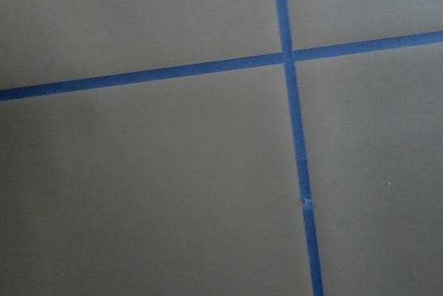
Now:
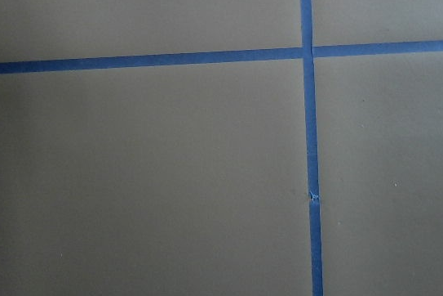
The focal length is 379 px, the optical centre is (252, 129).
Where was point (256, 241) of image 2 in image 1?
[252, 249]
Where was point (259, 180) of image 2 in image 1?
[249, 188]
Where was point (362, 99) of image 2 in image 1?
[348, 99]
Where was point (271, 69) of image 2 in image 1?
[253, 76]
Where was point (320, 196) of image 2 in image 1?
[312, 200]
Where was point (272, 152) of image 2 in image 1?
[261, 160]
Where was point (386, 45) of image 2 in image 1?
[368, 43]
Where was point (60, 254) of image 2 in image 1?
[62, 274]
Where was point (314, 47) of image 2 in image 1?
[294, 51]
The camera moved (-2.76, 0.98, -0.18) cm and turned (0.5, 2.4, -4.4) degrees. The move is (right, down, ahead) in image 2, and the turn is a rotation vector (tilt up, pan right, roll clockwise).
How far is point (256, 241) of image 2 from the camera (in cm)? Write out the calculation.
Match in image 1: (252, 249)
Lens distortion: small
Without the rotation = (252, 249) rotated by (-0.5, -2.4, 4.4) degrees = (227, 252)
Disparity in x = 227 - 256 = -29 px
Pixels from centre = 227 - 252 = -25 px
Depth = (focal length × move right - pixels from centre × move ahead) / disparity = (379 × (-2.76) - (-25) × (-0.18)) / (-29) = (-1046.04 - 4.5) / (-29) = -1050.54 / (-29) = 36.2 cm
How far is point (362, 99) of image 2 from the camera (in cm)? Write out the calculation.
Match in image 1: (348, 99)
Lens distortion: small
Without the rotation = (348, 99) rotated by (-0.5, -2.4, 4.4) degrees = (333, 109)
Disparity in x = 333 - 362 = -29 px
Pixels from centre = 333 - 252 = 81 px
Depth = (focal length × move right - pixels from centre × move ahead) / disparity = (379 × (-2.76) - 81 × (-0.18)) / (-29) = (-1046.04 - (-14.58)) / (-29) = -1031.46 / (-29) = 35.6 cm
